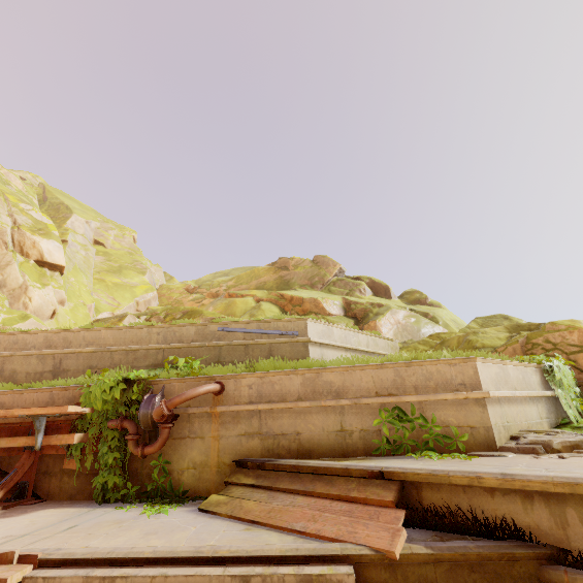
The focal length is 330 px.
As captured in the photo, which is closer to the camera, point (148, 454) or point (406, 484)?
point (406, 484)

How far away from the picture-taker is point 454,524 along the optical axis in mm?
3333

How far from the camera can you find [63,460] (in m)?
5.79

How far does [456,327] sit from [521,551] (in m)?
15.7

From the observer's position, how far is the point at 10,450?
596 cm

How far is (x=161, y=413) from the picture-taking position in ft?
16.9

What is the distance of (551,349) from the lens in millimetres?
8200

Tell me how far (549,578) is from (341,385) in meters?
3.13

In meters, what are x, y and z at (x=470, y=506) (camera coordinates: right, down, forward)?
(1.75, 2.12, 3.30)

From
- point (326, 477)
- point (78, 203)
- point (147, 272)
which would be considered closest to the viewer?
point (326, 477)

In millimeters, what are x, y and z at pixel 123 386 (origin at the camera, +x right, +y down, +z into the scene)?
(-3099, 1755, 5933)

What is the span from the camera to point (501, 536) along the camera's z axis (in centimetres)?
316

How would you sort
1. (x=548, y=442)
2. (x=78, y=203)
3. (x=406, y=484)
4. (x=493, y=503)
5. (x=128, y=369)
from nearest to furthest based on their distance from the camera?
(x=493, y=503)
(x=406, y=484)
(x=548, y=442)
(x=128, y=369)
(x=78, y=203)

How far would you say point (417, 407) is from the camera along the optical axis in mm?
5254

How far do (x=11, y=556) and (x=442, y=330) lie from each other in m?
16.1

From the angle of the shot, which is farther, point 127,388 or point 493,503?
point 127,388

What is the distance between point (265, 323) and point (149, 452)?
3.84 meters

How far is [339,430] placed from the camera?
17.4ft

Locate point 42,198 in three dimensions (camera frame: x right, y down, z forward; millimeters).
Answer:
(-15683, -5815, 20234)

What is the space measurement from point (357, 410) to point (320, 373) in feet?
2.72

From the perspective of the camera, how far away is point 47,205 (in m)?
19.2

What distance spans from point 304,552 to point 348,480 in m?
1.24

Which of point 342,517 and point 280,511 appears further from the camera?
point 280,511
